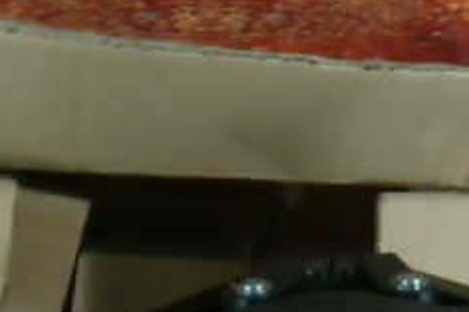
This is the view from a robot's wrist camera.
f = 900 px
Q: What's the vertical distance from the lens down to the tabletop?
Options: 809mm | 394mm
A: 394mm
